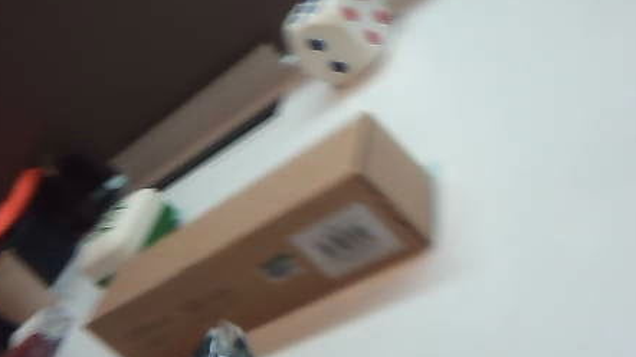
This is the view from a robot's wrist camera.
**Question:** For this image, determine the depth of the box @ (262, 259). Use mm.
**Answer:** 428mm

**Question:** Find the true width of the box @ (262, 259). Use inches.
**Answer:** 3.6in

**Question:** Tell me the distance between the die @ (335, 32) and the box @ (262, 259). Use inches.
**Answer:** 10.6in

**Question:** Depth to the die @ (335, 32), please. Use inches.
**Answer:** 24.9in

